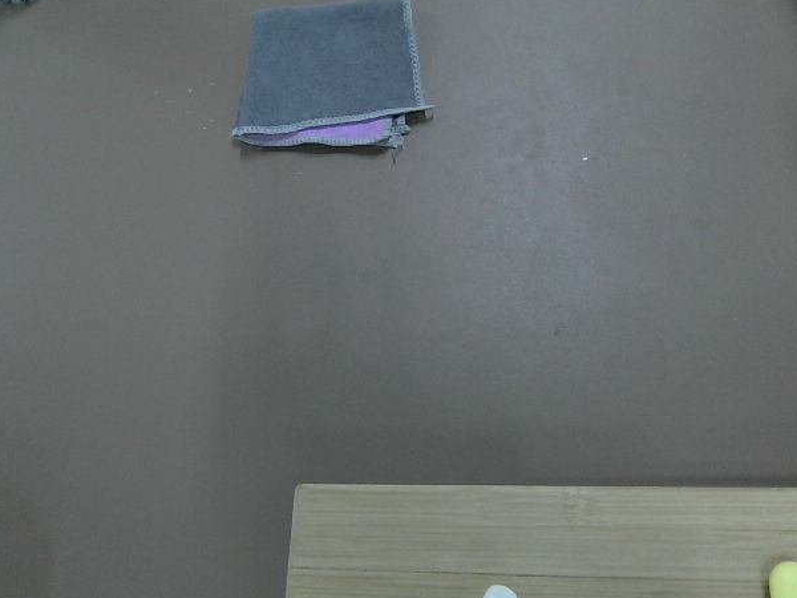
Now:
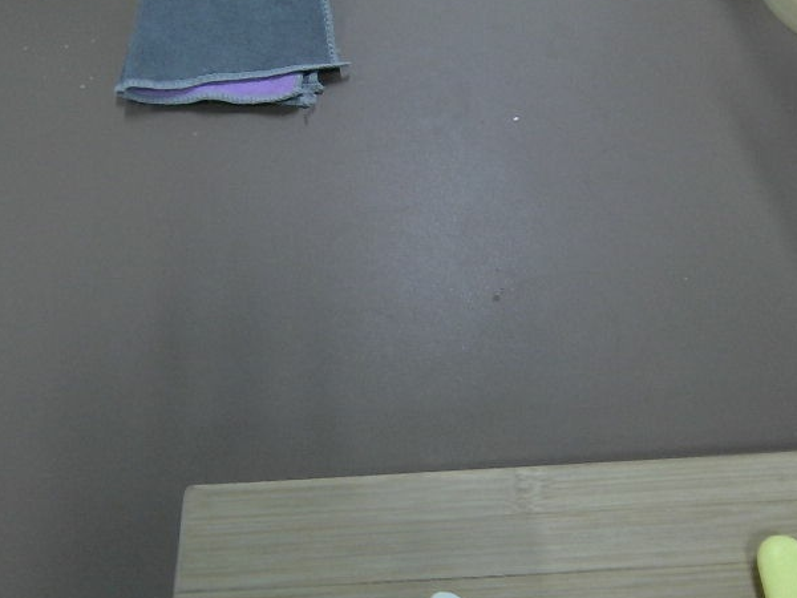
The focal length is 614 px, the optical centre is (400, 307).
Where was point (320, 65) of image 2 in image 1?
[407, 109]
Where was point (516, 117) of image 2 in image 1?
[585, 157]
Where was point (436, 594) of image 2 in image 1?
[492, 586]
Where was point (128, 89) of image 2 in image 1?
[243, 134]
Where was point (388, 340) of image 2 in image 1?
[461, 367]
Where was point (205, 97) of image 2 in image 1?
[307, 140]
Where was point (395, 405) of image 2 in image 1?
[465, 424]
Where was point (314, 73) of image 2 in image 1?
[401, 116]
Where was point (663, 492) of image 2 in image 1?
[692, 516]
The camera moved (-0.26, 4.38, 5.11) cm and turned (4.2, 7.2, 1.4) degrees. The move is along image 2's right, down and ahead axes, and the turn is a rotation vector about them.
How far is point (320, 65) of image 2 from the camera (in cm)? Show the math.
Match in image 1: (407, 109)
Lens distortion: small
Without the rotation = (407, 109) rotated by (-4.2, -7.2, -1.4) degrees = (326, 157)
Parallax in y = 157 - 65 = 92 px
Pixels from centre = 157 - 307 = -150 px
Depth = (focal length * move down - pixels from centre * move ahead) / parallax = (614 * 4.38 - (-150) * 5.11) / 92 = (2689.32 - (-766.5)) / 92 = 3455.82 / 92 = 37.6 cm
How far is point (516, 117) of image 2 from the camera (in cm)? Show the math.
Match in image 1: (585, 157)
Lens distortion: small
Without the rotation = (585, 157) rotated by (-4.2, -7.2, -1.4) degrees = (498, 204)
Parallax in y = 204 - 117 = 87 px
Pixels from centre = 204 - 307 = -103 px
Depth = (focal length * move down - pixels from centre * move ahead) / parallax = (614 * 4.38 - (-103) * 5.11) / 87 = (2689.32 - (-526.33)) / 87 = 3215.65 / 87 = 37.0 cm
